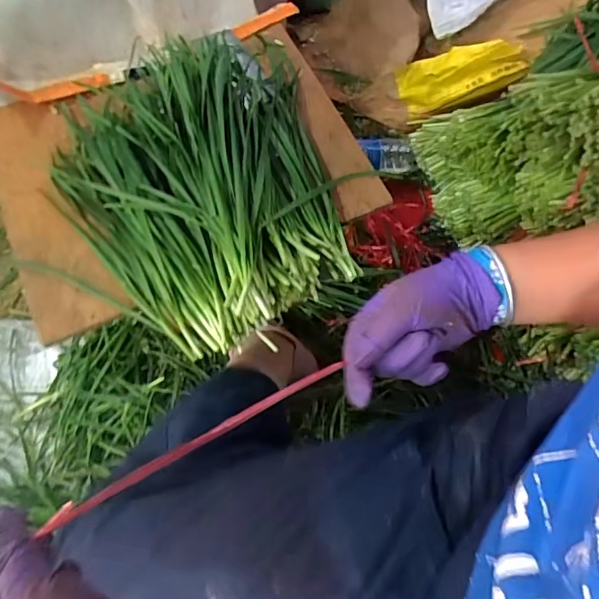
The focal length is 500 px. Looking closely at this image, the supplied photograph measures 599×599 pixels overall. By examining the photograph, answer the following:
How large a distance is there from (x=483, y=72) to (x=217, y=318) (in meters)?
0.673

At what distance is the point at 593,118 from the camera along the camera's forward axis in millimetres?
503

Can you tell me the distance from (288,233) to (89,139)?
0.293 meters

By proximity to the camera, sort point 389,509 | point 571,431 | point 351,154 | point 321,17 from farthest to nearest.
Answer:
point 321,17, point 351,154, point 389,509, point 571,431

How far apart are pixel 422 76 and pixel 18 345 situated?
0.850 m

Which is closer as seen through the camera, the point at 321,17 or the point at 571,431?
the point at 571,431

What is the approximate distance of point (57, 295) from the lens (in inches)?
23.10

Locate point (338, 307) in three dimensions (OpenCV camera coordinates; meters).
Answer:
(0.063, 0.013, 0.800)

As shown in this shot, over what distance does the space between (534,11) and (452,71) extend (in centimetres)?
35.8

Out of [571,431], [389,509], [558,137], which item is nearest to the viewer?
[571,431]

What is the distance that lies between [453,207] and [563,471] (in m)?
0.603

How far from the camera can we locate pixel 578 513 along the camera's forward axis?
230 mm

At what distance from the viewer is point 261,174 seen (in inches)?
22.72

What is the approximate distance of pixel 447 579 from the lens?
0.298 m

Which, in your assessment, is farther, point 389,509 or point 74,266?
point 74,266

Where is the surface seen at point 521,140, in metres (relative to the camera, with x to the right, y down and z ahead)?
(0.266, -0.190, 0.596)

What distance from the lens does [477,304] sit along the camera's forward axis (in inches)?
14.48

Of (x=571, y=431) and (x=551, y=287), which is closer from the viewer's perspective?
(x=571, y=431)

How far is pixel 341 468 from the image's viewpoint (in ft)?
1.267

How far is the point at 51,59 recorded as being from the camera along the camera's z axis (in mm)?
746

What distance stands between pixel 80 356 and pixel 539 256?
2.279 ft

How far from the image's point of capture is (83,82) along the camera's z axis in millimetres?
701

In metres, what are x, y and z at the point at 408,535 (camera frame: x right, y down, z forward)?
(0.071, 0.153, 0.323)
